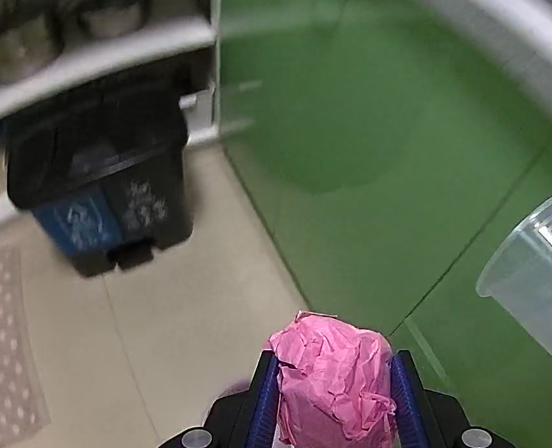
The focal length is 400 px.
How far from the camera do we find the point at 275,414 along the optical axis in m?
0.098

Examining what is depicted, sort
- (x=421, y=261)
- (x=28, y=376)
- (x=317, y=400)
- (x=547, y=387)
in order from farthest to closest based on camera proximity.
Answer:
1. (x=28, y=376)
2. (x=421, y=261)
3. (x=547, y=387)
4. (x=317, y=400)

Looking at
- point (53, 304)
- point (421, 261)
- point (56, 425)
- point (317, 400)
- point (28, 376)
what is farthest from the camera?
point (53, 304)

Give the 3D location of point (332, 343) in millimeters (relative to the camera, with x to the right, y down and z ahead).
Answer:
(15, 33, 104)

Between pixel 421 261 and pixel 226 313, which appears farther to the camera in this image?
pixel 226 313

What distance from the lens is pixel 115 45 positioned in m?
0.875

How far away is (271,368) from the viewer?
4.03 inches

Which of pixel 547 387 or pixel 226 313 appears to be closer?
pixel 547 387

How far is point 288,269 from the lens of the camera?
0.992 meters

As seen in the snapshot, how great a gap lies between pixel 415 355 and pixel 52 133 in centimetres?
84.3

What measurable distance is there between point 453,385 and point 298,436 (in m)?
0.433

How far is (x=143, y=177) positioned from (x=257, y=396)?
2.503 ft

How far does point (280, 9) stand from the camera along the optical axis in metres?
0.555

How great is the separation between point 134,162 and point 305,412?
0.723 metres

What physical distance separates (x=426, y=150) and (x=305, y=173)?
0.327 metres

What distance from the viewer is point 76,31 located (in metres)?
0.900

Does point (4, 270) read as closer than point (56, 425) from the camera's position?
No

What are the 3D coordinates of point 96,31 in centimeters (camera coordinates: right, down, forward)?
(-47.6, -50.1, 85.9)

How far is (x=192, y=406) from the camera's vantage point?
807mm

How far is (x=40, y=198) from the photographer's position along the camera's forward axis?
0.681 metres

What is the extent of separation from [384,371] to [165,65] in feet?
3.661

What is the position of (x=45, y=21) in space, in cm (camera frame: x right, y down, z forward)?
(-58.3, -50.6, 75.9)

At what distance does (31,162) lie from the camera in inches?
28.29
